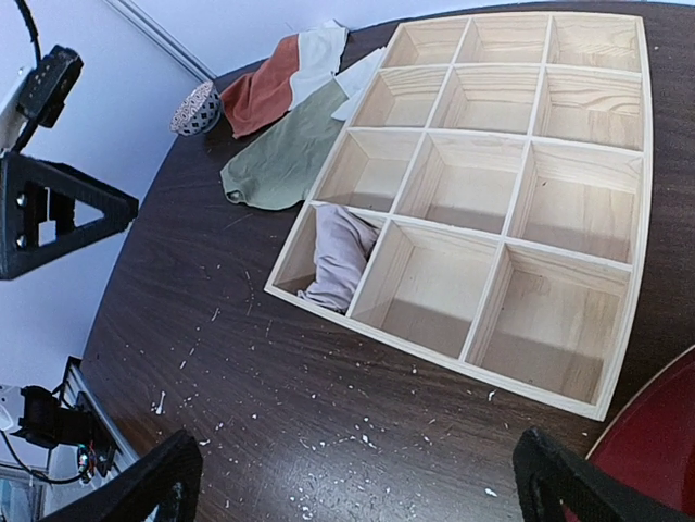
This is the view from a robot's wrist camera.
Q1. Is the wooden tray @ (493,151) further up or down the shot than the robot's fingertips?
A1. up

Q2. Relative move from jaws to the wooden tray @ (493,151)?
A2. right 10.9 cm; up 5.8 cm; forward 21.5 cm

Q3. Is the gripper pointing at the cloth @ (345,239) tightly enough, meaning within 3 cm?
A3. yes

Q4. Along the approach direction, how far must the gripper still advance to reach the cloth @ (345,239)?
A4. 21.1 cm

